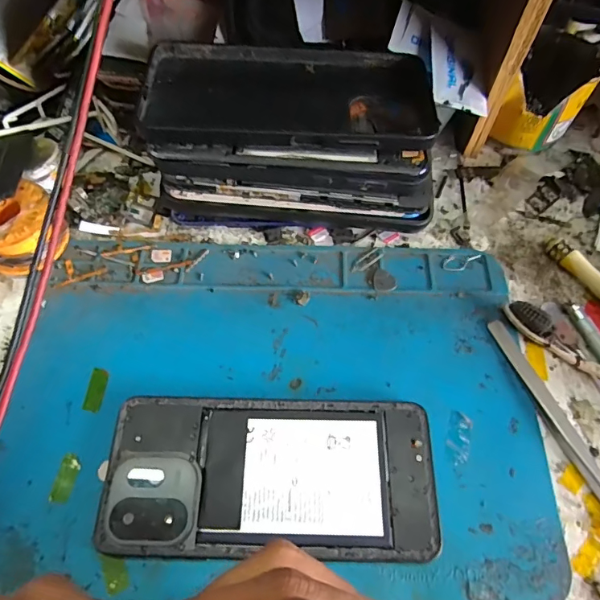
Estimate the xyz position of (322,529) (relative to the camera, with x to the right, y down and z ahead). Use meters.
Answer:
(0.011, 0.108, 0.215)

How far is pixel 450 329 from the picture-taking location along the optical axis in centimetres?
27.2

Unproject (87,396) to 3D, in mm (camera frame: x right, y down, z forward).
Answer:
(-118, 53, 252)

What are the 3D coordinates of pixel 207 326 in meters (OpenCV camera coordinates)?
(-0.055, 0.016, 0.273)

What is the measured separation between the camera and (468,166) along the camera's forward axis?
0.34 metres

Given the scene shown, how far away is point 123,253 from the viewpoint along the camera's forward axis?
295 mm

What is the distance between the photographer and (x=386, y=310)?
277mm

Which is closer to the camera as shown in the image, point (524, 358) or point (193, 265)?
point (524, 358)

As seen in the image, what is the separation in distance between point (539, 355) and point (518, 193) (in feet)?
0.39

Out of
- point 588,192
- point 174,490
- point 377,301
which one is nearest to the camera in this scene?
point 174,490

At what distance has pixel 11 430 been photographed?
24.4 centimetres

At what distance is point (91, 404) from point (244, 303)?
102 mm

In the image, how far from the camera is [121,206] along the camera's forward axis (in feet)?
1.03

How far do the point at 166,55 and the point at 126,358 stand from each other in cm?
18.6

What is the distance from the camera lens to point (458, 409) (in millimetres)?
250

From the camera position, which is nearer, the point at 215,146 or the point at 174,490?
the point at 174,490

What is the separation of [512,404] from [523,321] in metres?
0.05

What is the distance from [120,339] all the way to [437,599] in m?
0.21

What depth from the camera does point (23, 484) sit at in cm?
23.1

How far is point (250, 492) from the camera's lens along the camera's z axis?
0.22 m

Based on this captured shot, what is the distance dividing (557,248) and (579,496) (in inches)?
5.76

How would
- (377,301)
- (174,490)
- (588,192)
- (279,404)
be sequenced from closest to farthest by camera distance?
(174,490) < (279,404) < (377,301) < (588,192)
